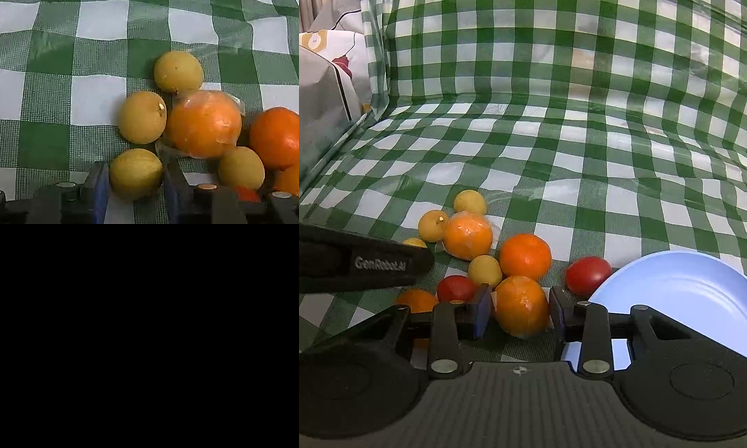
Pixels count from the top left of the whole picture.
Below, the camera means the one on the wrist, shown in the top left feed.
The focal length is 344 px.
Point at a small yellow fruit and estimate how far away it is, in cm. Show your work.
Location: (136, 173)
Opposite edges: (129, 149), (143, 197)
Size in the image = √((143 − 129)² + (197 − 149)²) = 50 px
Actual size ≈ 2.3 cm
Distance = focal length × actual size ÷ size in the image = 344 × 2.3 ÷ 50 = 15.8 cm
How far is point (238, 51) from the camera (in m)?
0.23
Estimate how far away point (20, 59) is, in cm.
19.5
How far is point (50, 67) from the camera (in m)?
0.20
